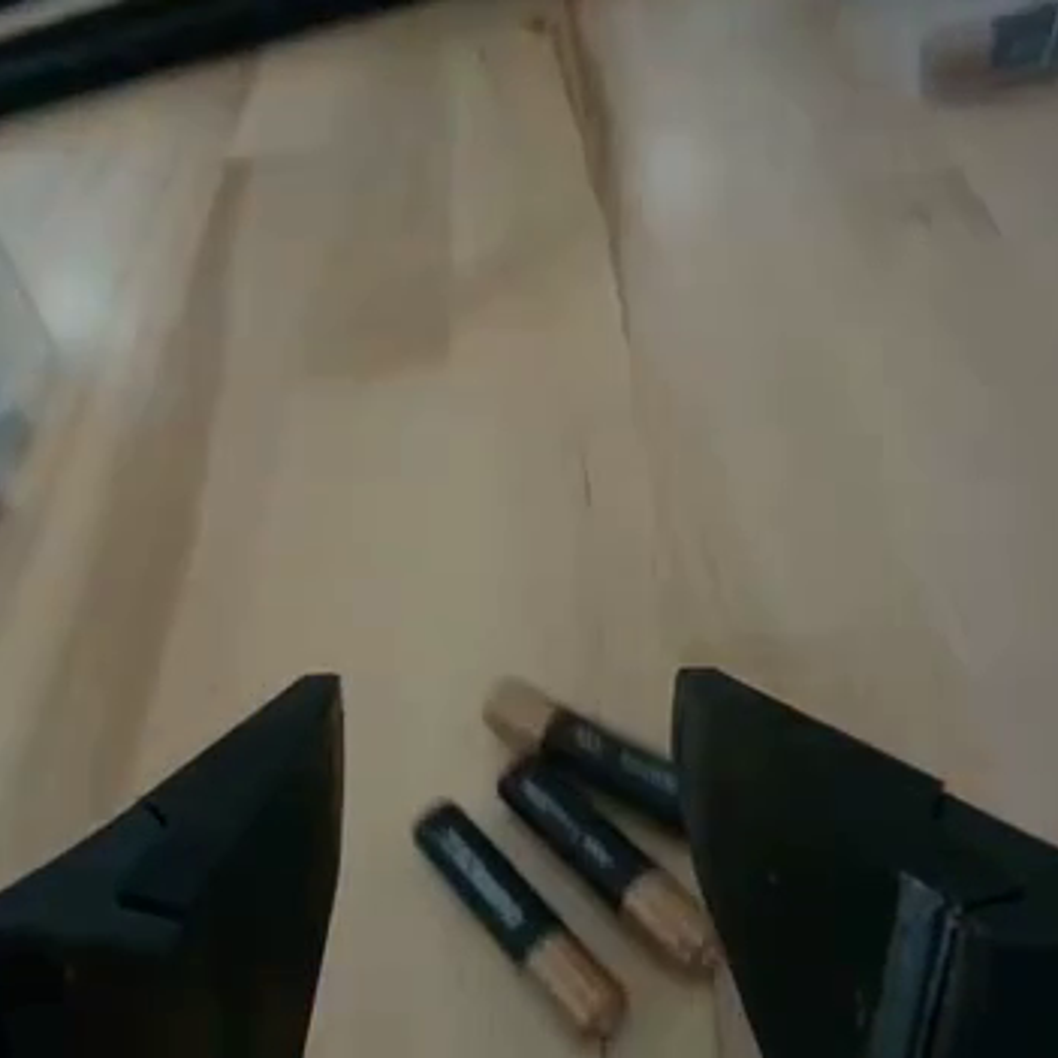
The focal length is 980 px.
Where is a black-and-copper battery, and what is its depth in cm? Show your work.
Pixel: (498, 893)
Opposite edges: (423, 814), (617, 1029)
Size in pixels = √((617 − 423)² + (1029 − 814)²) = 290 px
Physical size ≈ 4.5 cm
Depth = focal length × physical size ÷ size in pixels = 980 × 4.5 ÷ 290 = 15.2 cm
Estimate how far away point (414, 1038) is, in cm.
15.3
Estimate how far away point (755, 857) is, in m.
0.09
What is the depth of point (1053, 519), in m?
0.18
